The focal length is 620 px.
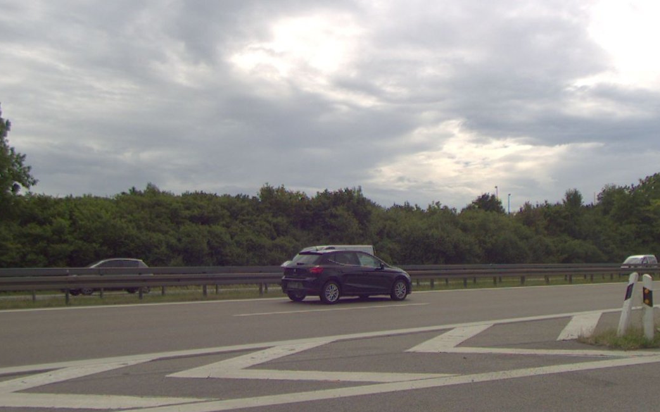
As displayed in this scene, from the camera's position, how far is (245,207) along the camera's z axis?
150 ft

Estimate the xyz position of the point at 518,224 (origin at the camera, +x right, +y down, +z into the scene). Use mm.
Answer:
(19400, 1941, 64707)

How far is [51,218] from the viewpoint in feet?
112

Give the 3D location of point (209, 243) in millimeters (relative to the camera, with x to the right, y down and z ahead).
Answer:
(-7594, 2290, 38886)

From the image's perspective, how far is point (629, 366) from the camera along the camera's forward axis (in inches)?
300

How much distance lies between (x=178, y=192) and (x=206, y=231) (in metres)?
8.47

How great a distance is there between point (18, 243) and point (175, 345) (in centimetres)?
2837

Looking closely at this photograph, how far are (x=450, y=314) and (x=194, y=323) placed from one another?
5309 mm

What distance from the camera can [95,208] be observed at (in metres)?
36.0

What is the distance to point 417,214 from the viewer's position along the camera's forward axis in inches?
2583

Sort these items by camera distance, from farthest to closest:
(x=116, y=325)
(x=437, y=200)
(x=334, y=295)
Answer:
(x=437, y=200), (x=334, y=295), (x=116, y=325)

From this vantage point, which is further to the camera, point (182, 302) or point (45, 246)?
point (45, 246)

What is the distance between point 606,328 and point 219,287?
8.77 m

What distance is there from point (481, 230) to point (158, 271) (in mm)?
47063

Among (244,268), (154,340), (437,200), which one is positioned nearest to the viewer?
(154,340)

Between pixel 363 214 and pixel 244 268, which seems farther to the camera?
pixel 363 214

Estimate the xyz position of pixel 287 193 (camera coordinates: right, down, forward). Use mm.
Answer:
(-3446, -934, 50650)

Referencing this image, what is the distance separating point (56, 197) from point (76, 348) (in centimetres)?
3182

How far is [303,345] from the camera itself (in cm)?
883

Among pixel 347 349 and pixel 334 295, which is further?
pixel 334 295

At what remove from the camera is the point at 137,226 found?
120 feet

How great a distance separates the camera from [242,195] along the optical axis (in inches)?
1824

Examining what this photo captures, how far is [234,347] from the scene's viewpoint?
8608 mm
